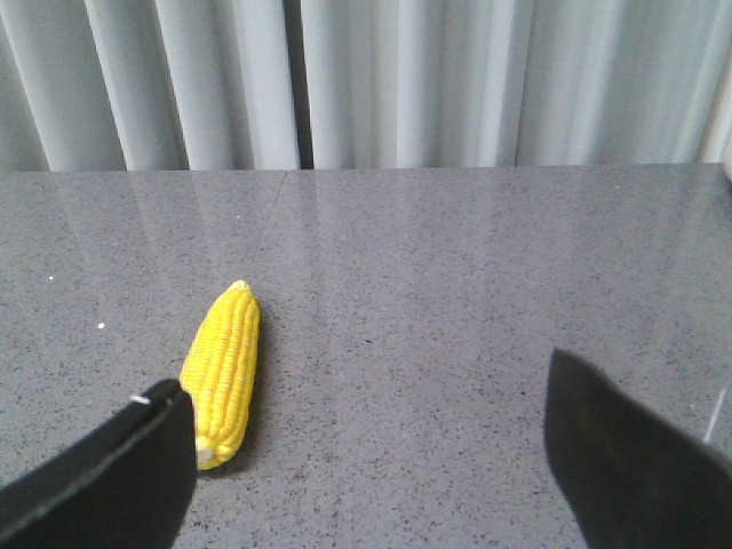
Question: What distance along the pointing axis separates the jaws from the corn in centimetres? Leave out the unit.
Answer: 21.9

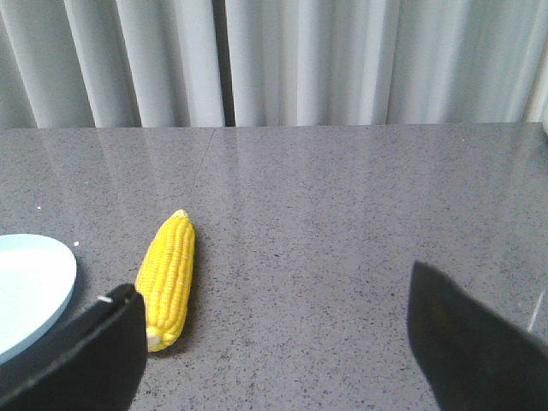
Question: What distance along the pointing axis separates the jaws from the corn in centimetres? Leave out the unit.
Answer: 22.4

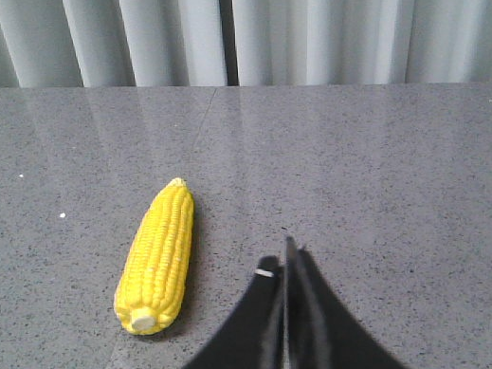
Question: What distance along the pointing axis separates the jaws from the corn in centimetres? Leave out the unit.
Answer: 18.8

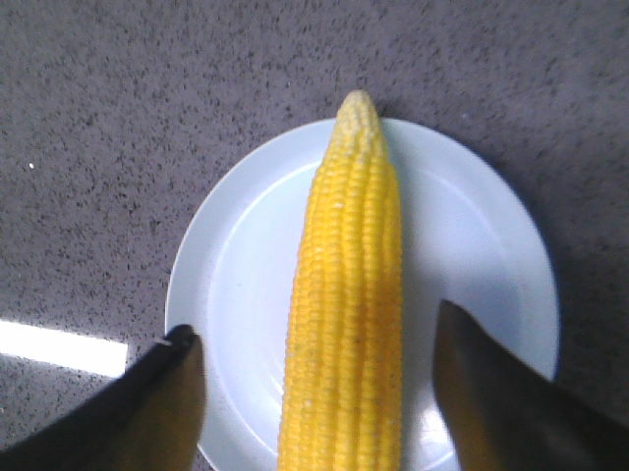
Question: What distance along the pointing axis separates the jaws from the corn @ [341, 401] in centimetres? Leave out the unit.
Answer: 4.9

